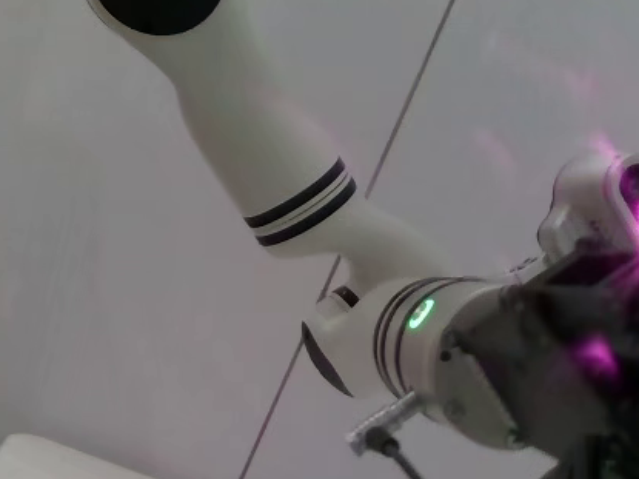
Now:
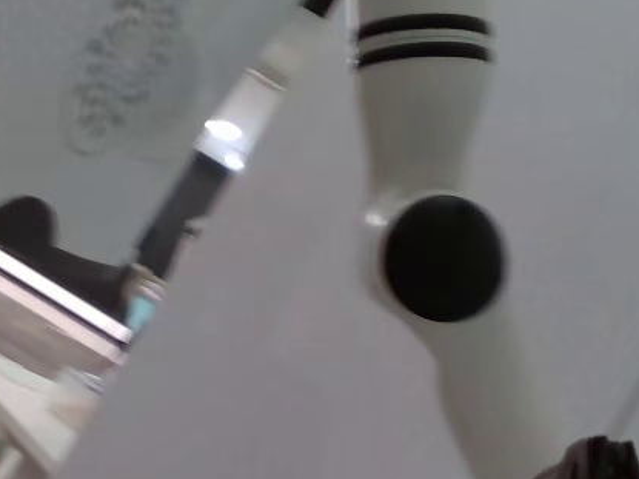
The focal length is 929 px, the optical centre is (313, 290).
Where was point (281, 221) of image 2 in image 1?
out of view
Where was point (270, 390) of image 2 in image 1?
[35, 153]
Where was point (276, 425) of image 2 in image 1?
[49, 189]
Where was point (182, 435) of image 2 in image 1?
out of view
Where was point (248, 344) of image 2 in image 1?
[1, 106]
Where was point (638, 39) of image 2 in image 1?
out of view
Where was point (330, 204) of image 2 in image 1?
out of view
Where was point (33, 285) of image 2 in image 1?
out of view
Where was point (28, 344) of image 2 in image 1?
out of view
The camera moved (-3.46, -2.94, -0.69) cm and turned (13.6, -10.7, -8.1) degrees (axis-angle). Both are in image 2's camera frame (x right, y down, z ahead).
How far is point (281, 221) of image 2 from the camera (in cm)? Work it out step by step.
Match in image 1: out of view, so can't triangulate
Estimated depth ≈ 74.2 cm
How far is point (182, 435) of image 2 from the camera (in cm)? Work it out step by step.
Match in image 1: out of view, so can't triangulate
Estimated depth ≈ 73.2 cm
